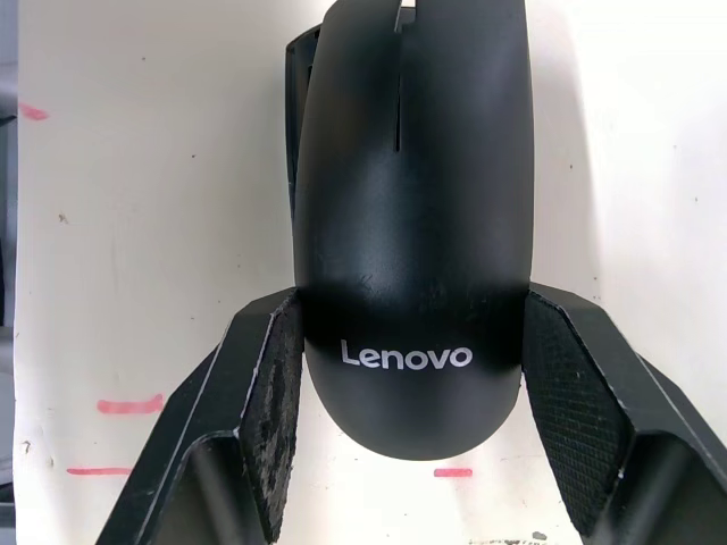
camera depth of pixel [676, 208] - 13.0 cm
camera depth of pixel [400, 299] - 8.2 cm
camera depth of pixel [474, 307] - 8.2 cm
camera depth of pixel [309, 53] - 10.6 cm
